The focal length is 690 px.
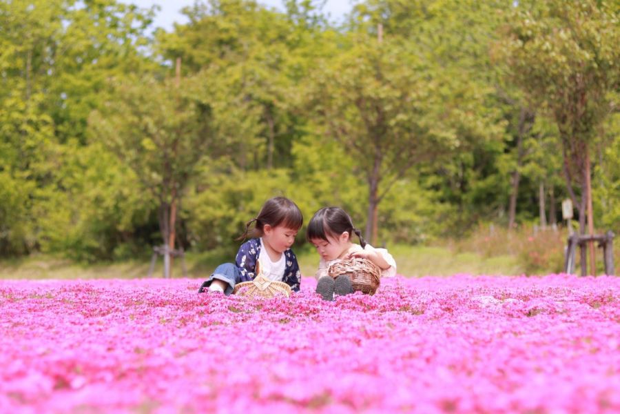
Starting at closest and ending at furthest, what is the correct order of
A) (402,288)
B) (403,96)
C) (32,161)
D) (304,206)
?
(402,288) → (403,96) → (304,206) → (32,161)

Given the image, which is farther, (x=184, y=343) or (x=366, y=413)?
(x=184, y=343)

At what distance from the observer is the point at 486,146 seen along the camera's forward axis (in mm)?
35125

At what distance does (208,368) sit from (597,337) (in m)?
2.96

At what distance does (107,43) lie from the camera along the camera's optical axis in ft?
127

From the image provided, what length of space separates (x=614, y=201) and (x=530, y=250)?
377cm

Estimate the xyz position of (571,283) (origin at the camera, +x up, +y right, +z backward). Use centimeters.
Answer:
(-133, 451, -1192)

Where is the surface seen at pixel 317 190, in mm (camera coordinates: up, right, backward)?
(750, 321, -30672)

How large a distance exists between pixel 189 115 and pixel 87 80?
1592cm

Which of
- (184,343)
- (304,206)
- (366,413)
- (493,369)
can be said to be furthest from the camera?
(304,206)

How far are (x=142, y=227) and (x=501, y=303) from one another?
84.5ft

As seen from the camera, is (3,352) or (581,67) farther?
(581,67)

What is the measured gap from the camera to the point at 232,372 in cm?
409

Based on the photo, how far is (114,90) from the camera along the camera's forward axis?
3684 cm

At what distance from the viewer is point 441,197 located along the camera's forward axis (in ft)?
126

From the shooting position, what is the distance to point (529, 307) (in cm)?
742

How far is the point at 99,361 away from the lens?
4.37 meters

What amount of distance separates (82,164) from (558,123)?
23834 mm

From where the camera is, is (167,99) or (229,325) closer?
(229,325)

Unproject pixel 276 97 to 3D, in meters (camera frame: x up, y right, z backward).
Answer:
(5.38, -1.65, -34.03)

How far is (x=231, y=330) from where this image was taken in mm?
5926

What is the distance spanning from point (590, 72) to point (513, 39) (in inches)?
87.8

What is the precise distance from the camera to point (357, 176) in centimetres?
3061
